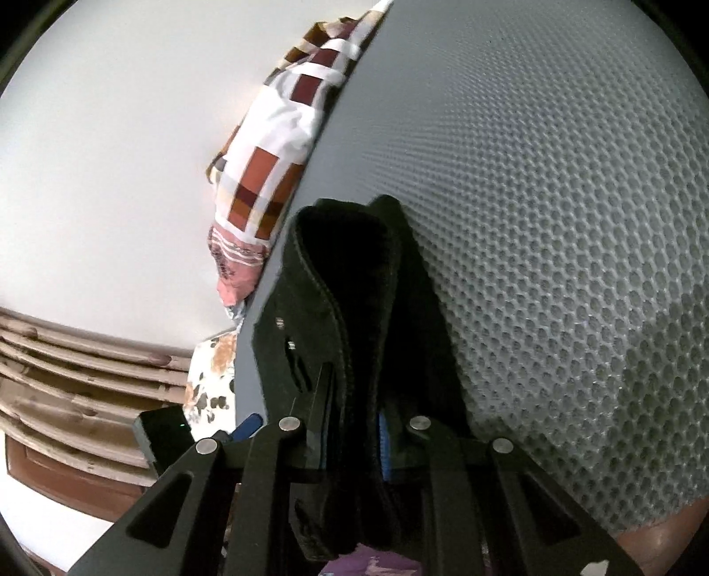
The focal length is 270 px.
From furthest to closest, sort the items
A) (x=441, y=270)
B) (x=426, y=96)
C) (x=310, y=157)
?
(x=310, y=157), (x=426, y=96), (x=441, y=270)

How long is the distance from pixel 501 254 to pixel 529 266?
0.052ft

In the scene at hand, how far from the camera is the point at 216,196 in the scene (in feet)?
1.624

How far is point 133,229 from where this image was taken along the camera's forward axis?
61.9 cm

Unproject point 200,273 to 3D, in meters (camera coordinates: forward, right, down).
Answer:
(0.830, -0.506, -0.093)

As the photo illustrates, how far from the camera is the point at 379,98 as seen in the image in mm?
230

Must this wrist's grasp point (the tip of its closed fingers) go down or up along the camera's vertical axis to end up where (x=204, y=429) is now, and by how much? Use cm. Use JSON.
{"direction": "down", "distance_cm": 44.1}

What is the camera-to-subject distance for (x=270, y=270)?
553 millimetres

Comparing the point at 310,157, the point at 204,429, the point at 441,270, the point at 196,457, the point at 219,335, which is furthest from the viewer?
the point at 219,335

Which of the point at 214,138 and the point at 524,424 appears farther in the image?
the point at 214,138

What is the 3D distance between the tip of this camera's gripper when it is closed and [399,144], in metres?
0.173

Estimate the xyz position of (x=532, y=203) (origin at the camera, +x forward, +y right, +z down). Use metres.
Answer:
(0.090, 0.075, -0.040)

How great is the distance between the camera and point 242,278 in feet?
2.029

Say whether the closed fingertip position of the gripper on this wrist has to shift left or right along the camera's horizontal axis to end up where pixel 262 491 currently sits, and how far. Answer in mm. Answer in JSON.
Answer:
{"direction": "left", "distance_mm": 22}

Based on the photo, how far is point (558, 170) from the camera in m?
0.077

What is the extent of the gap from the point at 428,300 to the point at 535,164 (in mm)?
84

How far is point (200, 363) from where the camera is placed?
1.029 meters

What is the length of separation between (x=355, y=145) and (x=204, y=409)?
1016mm

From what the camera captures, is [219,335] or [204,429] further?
[219,335]

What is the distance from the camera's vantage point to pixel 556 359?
7.4cm

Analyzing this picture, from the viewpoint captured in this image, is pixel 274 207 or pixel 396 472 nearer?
pixel 396 472

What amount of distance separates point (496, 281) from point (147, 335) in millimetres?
1412

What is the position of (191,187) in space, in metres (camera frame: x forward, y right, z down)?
(0.579, -0.408, -0.292)

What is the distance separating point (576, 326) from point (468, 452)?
0.182 feet

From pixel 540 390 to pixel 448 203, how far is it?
10.3cm

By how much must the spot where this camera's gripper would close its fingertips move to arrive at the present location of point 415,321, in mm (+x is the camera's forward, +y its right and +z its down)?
(1, 30, -26)

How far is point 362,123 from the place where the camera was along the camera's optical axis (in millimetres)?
259
